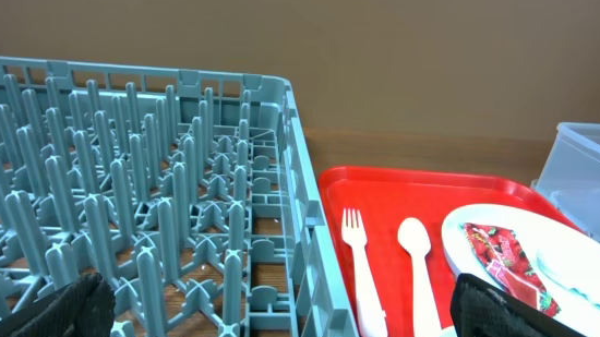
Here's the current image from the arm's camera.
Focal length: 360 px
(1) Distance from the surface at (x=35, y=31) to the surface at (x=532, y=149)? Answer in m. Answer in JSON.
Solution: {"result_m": 0.842}
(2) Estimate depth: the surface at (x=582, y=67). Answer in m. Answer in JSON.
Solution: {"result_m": 0.626}
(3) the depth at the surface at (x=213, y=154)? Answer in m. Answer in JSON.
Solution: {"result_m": 0.469}
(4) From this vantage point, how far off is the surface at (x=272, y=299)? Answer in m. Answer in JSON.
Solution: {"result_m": 0.274}
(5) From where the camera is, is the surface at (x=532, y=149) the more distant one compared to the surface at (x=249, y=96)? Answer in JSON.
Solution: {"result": true}
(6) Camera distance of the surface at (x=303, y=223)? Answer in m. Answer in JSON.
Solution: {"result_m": 0.271}
